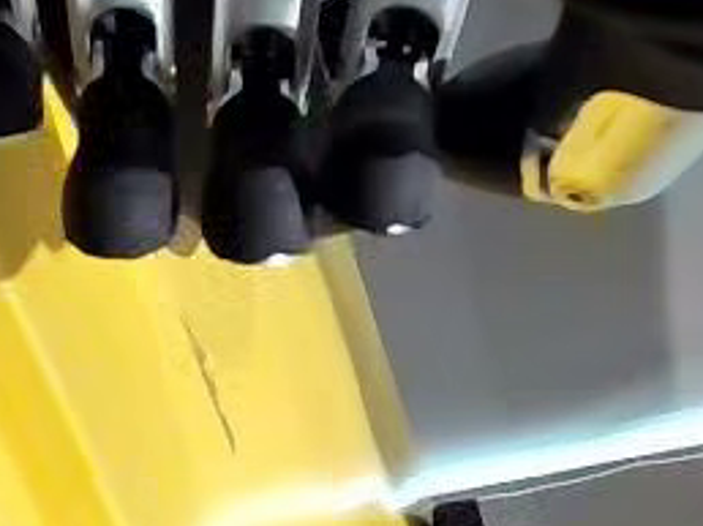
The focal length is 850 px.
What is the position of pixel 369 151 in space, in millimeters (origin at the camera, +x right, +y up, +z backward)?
(2, 12, -98)

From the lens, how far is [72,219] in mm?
92

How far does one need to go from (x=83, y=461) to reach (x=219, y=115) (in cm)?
5.6

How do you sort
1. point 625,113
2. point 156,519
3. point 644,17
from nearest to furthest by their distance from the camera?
point 644,17, point 625,113, point 156,519

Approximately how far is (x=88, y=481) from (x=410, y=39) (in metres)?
0.08

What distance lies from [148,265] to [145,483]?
0.148 ft

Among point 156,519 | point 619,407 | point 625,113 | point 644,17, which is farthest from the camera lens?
point 619,407

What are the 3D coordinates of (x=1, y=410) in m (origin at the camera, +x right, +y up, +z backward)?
(-0.046, -0.020, -0.107)

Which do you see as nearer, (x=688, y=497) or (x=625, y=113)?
(x=625, y=113)

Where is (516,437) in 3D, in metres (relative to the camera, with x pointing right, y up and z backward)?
(0.163, -0.179, -0.915)

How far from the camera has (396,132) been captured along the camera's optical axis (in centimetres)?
9.9

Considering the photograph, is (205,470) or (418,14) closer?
(418,14)

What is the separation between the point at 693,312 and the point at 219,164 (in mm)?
825

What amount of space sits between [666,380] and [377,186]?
0.84 metres

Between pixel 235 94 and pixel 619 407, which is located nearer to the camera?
pixel 235 94

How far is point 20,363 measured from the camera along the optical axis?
0.363 feet

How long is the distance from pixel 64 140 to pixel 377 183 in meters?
0.05

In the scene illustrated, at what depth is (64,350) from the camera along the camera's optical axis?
0.12 metres

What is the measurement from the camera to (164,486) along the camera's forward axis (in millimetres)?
145

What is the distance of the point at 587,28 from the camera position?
0.09m

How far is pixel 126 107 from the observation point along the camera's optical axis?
9.5 centimetres

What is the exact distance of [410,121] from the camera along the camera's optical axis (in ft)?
0.33

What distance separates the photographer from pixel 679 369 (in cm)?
88.0
